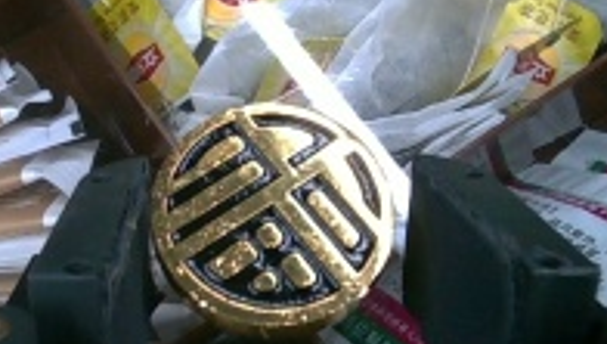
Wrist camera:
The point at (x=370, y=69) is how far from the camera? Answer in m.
0.148

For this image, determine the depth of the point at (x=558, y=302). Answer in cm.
7.0

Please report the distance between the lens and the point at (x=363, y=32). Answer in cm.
14.7

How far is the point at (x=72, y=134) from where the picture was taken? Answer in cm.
14.3

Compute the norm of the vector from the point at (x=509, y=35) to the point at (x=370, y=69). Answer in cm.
3.0

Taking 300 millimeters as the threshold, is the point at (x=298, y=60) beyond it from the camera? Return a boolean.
false

